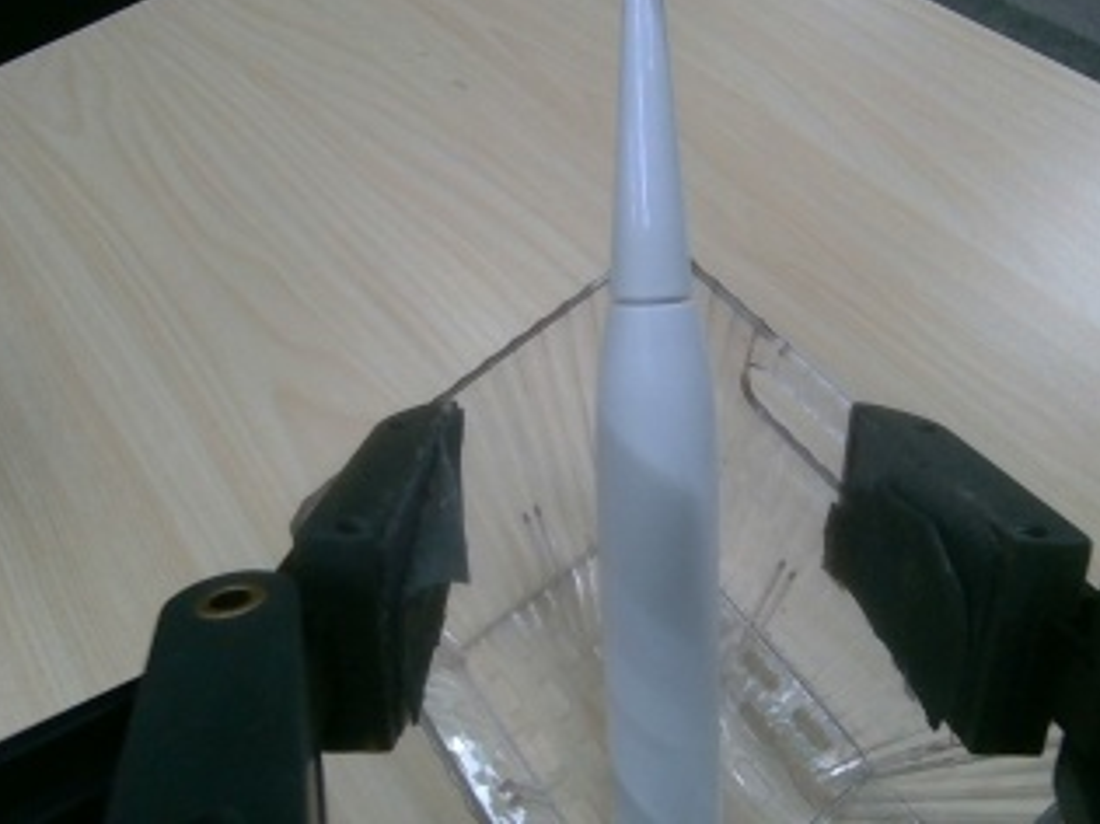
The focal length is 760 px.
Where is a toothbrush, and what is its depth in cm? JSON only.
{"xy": [658, 413], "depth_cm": 13.1}
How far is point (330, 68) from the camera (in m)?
0.372
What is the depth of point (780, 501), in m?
0.166
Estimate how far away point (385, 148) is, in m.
0.339
